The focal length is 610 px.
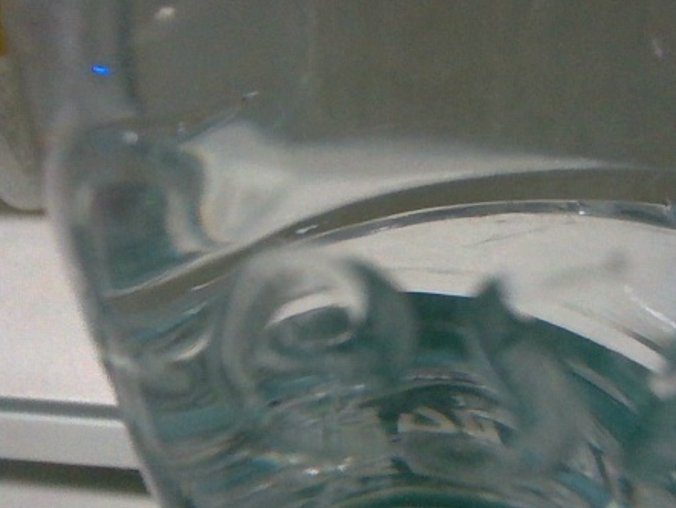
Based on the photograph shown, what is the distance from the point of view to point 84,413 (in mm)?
288

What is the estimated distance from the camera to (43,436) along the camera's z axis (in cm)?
29.7

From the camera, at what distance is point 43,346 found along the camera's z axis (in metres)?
0.318

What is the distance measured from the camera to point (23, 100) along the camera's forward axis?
37.1 centimetres

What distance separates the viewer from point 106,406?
28.2 cm
